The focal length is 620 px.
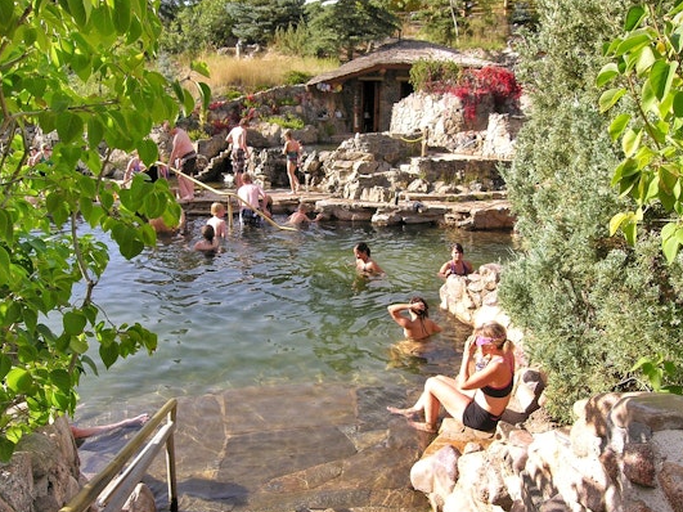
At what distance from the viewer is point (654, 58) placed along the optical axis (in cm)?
171

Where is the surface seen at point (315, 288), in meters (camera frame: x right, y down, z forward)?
(-0.47, 0.60, 11.22)

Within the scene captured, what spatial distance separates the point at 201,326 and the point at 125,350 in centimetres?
720

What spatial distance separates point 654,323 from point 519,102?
22.6 metres

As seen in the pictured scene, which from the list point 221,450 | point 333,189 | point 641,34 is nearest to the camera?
point 641,34

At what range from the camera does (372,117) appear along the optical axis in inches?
1206

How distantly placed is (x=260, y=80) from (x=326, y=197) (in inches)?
505

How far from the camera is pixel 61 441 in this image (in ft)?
10.00

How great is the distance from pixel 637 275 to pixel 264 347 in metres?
5.62

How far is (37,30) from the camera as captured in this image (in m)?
1.69

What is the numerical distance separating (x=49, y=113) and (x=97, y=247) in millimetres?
1340

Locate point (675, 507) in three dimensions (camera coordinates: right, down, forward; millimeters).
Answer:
(1318, 991, 2399)

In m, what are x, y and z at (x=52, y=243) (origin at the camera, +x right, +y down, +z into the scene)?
(-1.28, -0.05, 2.73)

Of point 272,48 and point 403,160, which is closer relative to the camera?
point 403,160

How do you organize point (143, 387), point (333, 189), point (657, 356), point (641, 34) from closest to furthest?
1. point (641, 34)
2. point (657, 356)
3. point (143, 387)
4. point (333, 189)

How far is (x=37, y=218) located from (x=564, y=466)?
2.91 meters

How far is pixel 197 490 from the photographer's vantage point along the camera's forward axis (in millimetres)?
5239

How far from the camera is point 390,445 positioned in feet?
19.5

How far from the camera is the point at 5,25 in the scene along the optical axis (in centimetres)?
146

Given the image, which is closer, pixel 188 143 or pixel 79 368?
pixel 79 368

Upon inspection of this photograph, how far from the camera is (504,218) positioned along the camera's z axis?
16.0 meters

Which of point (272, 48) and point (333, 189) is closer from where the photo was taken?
point (333, 189)

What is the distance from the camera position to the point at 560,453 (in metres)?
3.38
